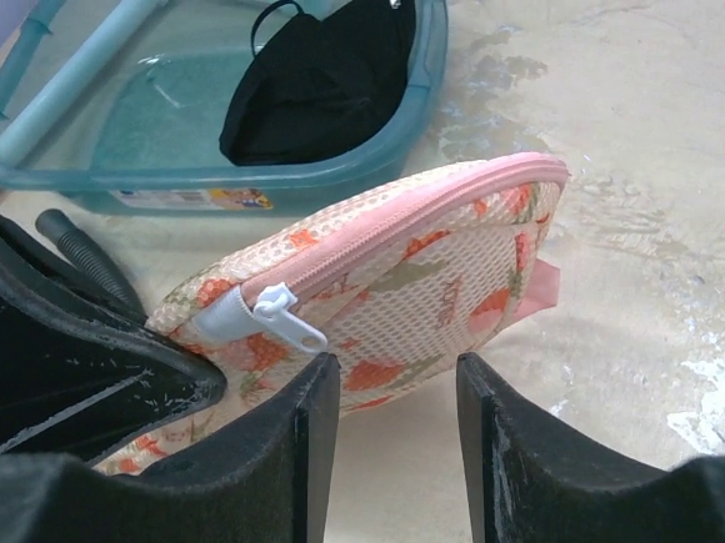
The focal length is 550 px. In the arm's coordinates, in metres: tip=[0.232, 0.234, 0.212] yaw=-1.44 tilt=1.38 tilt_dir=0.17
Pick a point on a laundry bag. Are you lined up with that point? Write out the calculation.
Laundry bag: at (386, 283)
Where the gripper would land, going straight down: (464, 485)
Offset right in the image ≈ -0.001 m
Offset up in the image ≈ 0.018 m
Image right, in the arm's axes = (cos(yaw), sin(yaw)) = (cos(-1.44), sin(-1.44)) = (0.130, -0.991)
Image up, in the arm's axes = (-sin(yaw), cos(yaw)) = (0.991, 0.130)
Move = offset right × image right + offset up × image up = -0.001 × (0.130, -0.991) + 0.018 × (0.991, 0.130) = (0.018, 0.003) m
New position = tip + move = (0.232, 0.234) + (0.018, 0.003) = (0.250, 0.237) m
Distance to move = √(0.018² + 0.003²) = 0.018 m
Lined up (within 0.02 m)? 0.018 < 0.02, so yes
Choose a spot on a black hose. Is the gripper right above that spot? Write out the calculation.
Black hose: at (81, 250)
Where the gripper would land, going straight down: (464, 485)
Offset right in the image ≈ -0.287 m
Offset up in the image ≈ 0.180 m
Image right, in the arm's axes = (cos(yaw), sin(yaw)) = (cos(-1.44), sin(-1.44)) = (0.130, -0.991)
Image up, in the arm's axes = (-sin(yaw), cos(yaw)) = (0.991, 0.130)
Move = offset right × image right + offset up × image up = -0.287 × (0.130, -0.991) + 0.180 × (0.991, 0.130) = (0.141, 0.308) m
New position = tip + move = (0.232, 0.234) + (0.141, 0.308) = (0.373, 0.542) m
Distance to move = √(0.141² + 0.308²) = 0.339 m
Lined up (within 0.02 m)? 0.339 ≥ 0.02, so no
